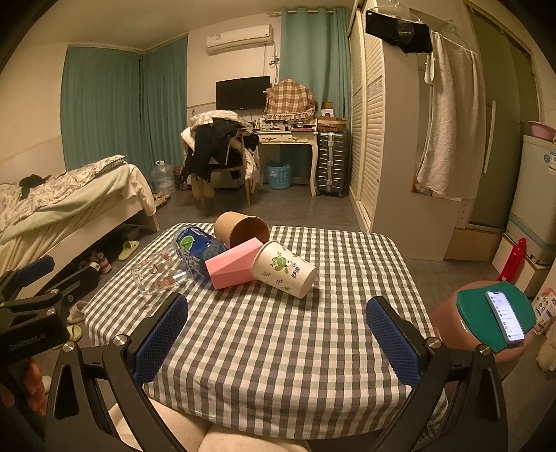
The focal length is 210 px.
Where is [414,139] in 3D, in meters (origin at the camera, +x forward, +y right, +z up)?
(0.888, 0.723, 0.498)

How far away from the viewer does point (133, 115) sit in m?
2.492

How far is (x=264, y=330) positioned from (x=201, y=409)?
0.136 m

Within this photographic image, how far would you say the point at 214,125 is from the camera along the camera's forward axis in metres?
1.438

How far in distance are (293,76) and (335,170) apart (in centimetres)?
131.3

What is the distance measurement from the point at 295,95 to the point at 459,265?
2.353 metres

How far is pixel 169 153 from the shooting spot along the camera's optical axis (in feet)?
9.675

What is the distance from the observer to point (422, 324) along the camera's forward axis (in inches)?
9.36

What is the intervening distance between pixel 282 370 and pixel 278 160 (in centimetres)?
261.8

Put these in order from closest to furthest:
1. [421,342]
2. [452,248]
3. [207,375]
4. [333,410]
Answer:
[421,342], [333,410], [207,375], [452,248]

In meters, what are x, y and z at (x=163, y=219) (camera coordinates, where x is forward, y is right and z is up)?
(1.838, -1.087, 0.130)

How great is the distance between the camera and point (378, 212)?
1.122m

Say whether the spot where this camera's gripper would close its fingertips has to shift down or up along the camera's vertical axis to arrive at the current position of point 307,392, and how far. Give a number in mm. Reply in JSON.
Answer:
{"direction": "down", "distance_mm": 131}

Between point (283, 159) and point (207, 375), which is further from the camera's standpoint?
point (283, 159)

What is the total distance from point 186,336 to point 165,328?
20.3 centimetres

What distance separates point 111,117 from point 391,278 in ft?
11.845

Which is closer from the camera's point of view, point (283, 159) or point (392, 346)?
point (392, 346)

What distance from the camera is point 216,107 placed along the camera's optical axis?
2.401m

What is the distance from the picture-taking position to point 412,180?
0.991 meters

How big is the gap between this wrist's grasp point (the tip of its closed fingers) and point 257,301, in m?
0.195

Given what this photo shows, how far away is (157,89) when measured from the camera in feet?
8.110

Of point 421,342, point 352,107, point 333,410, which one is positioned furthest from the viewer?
point 352,107

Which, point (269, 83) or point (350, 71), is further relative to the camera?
point (269, 83)

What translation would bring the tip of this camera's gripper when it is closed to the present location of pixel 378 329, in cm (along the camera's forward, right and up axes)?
(-3.8, 4.9, -1.1)

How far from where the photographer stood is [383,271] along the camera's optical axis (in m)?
0.352

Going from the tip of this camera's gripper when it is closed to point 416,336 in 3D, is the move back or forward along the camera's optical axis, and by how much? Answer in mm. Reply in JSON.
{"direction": "back", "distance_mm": 62}

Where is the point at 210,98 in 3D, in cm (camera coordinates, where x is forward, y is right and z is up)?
(239.9, -91.9, 183.2)
